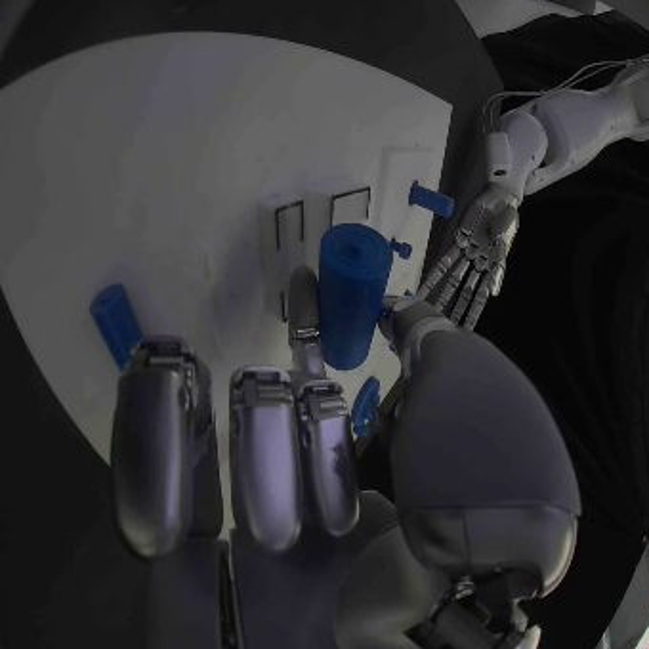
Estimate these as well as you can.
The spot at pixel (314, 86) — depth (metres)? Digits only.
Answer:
0.119
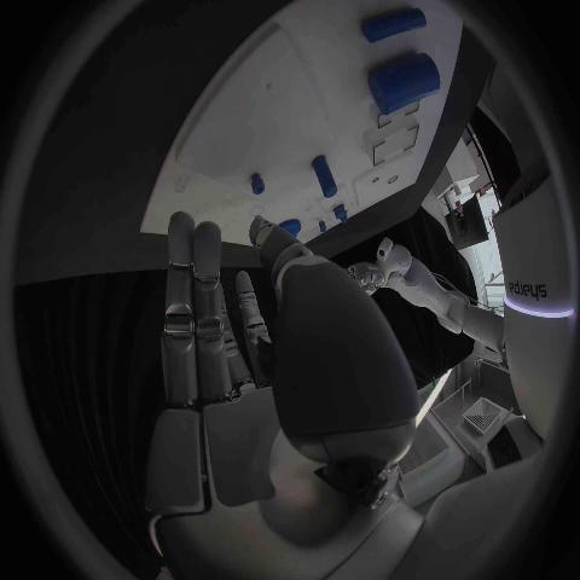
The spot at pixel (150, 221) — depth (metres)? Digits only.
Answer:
0.144
